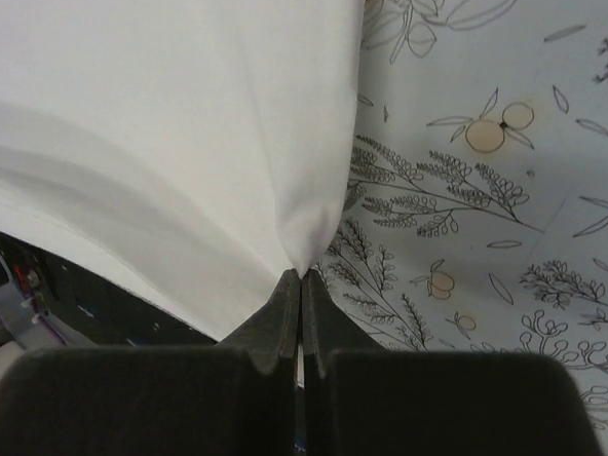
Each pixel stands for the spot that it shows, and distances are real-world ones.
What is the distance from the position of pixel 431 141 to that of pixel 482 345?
0.283 feet

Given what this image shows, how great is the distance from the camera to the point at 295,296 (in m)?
0.115

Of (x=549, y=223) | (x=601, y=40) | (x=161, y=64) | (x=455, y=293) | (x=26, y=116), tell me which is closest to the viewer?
(x=601, y=40)

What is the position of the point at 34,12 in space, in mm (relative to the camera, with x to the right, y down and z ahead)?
(-138, -110, 205)

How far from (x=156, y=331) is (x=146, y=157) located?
194mm

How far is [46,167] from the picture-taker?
9.13 inches

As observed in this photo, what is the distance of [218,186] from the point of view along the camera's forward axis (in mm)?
190

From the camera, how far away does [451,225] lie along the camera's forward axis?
0.480 ft

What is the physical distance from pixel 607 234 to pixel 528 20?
0.218ft

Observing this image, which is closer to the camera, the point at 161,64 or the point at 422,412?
the point at 422,412

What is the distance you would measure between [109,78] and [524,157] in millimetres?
188

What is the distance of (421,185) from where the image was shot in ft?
0.478

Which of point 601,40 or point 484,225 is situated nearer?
point 601,40

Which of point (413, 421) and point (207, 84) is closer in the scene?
point (413, 421)

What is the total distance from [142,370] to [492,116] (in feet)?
0.404

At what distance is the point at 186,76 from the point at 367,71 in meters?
0.083

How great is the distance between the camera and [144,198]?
21.4 centimetres

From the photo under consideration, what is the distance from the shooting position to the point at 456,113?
0.128 meters

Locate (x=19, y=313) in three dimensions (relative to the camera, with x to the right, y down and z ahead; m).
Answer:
(-0.454, 0.137, 0.638)

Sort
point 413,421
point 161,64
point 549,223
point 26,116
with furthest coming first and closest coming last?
point 26,116
point 161,64
point 549,223
point 413,421

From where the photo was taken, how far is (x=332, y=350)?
7.7 centimetres

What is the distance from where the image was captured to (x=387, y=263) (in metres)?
0.171

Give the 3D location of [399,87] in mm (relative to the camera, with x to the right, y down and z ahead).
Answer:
(32, -47, 135)
